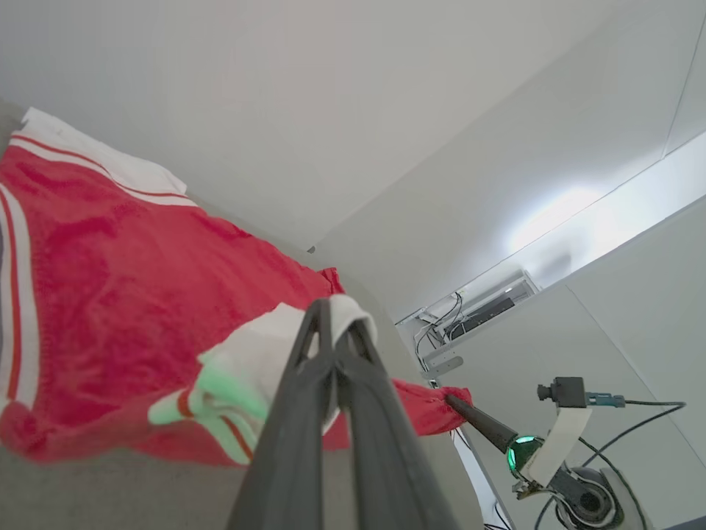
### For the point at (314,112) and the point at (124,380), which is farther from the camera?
the point at (314,112)

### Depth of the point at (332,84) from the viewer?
0.530 m

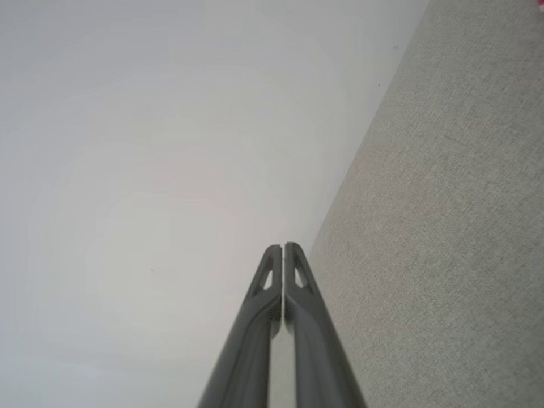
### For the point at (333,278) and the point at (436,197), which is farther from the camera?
the point at (333,278)

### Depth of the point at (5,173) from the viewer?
0.486 m

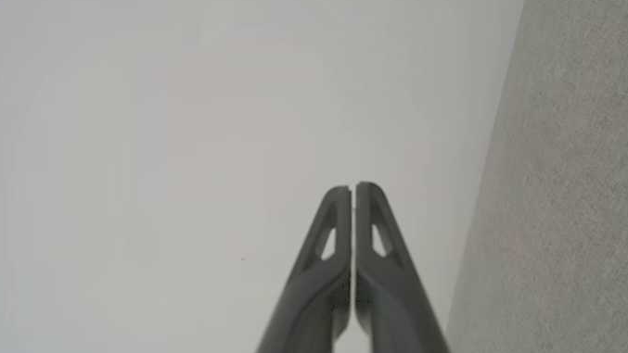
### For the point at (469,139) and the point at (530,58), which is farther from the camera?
the point at (469,139)

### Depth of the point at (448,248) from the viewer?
0.651 m

